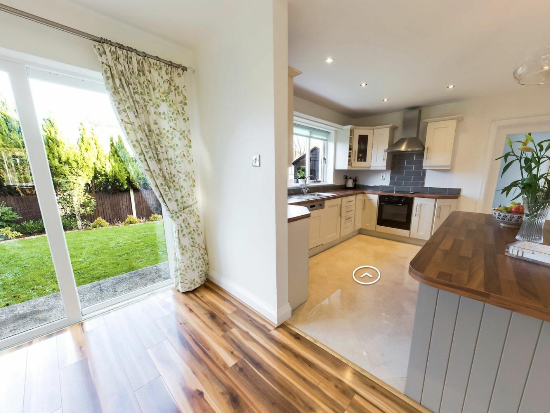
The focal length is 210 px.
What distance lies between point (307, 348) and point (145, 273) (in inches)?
70.0

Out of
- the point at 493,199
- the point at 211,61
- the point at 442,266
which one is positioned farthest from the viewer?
the point at 493,199

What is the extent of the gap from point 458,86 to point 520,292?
302 cm

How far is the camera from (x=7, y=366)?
1.55 metres

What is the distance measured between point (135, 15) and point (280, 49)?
112 centimetres

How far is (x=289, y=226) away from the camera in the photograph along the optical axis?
1693 millimetres

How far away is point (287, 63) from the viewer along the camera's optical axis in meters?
1.41

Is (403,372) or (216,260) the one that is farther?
(216,260)

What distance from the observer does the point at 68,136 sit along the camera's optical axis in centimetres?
183

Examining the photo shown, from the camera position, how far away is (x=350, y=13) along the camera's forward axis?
1447 mm

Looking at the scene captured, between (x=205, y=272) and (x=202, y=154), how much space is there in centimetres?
126

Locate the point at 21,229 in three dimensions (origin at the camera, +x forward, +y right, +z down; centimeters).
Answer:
(169, -174, 16)

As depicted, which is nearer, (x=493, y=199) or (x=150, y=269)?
(x=150, y=269)

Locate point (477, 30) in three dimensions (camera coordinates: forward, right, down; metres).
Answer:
(1.46, 1.60, -1.37)

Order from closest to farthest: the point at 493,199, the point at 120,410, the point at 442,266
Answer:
the point at 442,266 < the point at 120,410 < the point at 493,199

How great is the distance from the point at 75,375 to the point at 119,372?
0.83ft

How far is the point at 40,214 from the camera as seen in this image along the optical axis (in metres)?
1.74

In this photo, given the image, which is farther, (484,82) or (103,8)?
(484,82)

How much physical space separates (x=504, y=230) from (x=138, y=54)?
307 centimetres

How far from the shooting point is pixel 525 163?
103 centimetres

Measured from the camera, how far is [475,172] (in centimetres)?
292

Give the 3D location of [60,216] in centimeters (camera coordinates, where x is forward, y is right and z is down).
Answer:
(181, -160, 8)

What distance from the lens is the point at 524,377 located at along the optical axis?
75 centimetres
